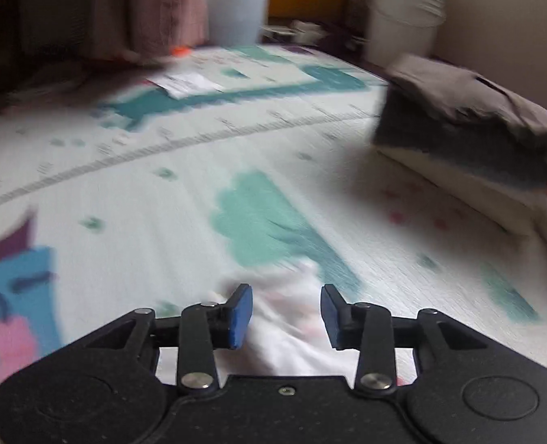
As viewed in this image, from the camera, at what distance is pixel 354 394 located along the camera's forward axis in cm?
5.9

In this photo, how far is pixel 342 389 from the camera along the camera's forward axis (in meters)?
0.06

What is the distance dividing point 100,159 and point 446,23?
149.5 cm

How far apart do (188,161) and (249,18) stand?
0.87m

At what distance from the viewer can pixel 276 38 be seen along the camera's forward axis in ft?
3.62

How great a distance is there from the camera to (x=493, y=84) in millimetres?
343

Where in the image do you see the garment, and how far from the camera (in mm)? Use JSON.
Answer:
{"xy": [289, 326], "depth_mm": 226}

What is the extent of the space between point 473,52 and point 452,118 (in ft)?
3.70

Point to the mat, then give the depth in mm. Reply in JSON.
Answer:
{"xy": [163, 188], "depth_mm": 369}

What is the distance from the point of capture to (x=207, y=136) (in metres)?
0.47

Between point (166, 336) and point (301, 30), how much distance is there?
4.596 feet

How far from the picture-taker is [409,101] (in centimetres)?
34.8

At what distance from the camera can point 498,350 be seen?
0.06 m

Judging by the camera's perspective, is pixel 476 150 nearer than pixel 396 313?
No

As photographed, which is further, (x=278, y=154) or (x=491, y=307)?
(x=278, y=154)

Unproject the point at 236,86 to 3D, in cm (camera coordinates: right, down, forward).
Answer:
(-9.0, -31.9, 65.6)

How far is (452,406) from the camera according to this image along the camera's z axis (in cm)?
4.8

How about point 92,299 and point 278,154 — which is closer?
point 92,299

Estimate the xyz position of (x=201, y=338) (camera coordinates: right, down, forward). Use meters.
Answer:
(-0.021, 0.034, 0.082)
